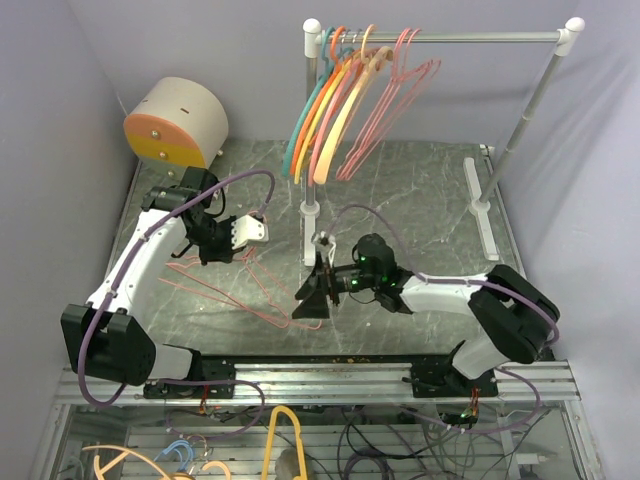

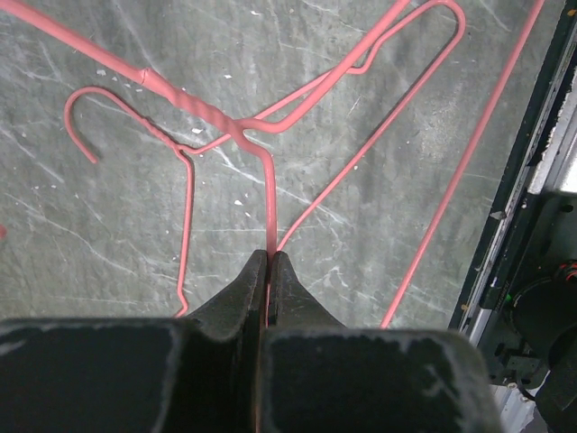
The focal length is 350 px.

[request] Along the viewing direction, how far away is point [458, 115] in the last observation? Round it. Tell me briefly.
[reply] Looks like 27 cm.
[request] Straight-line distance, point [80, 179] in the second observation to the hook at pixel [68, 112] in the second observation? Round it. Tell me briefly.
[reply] approx 6 cm
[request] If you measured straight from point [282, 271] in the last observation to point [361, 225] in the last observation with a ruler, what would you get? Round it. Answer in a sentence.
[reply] I get 19 cm.
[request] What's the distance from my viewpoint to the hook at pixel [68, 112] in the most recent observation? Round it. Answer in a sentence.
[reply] I'd say 27 cm.
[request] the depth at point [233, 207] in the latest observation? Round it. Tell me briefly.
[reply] Depth: 30 cm.
